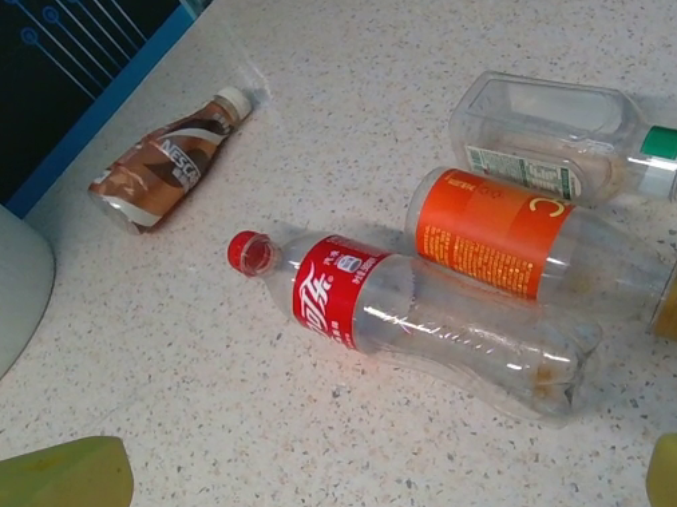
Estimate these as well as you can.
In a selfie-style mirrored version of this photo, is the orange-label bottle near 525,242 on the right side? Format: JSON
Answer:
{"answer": "no"}
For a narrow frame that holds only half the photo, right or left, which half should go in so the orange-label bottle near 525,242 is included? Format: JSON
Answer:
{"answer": "right"}
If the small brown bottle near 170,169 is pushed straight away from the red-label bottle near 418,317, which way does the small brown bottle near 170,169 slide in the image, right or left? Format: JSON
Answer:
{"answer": "left"}
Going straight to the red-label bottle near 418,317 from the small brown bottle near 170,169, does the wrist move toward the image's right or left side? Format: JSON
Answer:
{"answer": "right"}
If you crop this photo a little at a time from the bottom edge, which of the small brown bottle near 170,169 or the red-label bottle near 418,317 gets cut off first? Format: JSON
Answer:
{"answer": "the red-label bottle"}
